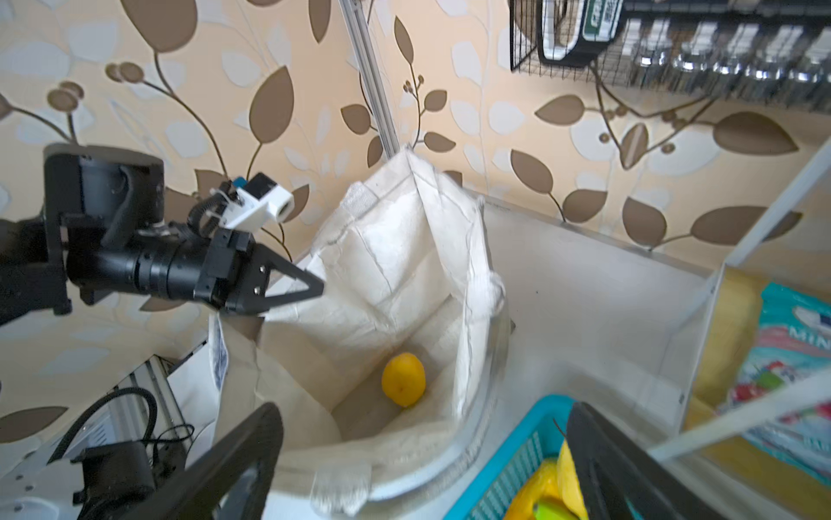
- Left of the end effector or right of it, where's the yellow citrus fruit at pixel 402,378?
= left
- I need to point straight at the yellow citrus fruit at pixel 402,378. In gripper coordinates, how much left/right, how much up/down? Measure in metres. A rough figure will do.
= left 0.03, then down 0.25
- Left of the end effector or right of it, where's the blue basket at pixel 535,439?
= right
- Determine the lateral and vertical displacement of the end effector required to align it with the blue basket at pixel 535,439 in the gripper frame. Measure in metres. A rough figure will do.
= right 0.12, then down 0.23
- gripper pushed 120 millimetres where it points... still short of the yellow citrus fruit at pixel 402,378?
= Yes.
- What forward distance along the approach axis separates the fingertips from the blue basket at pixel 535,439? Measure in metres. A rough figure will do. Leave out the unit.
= 0.14
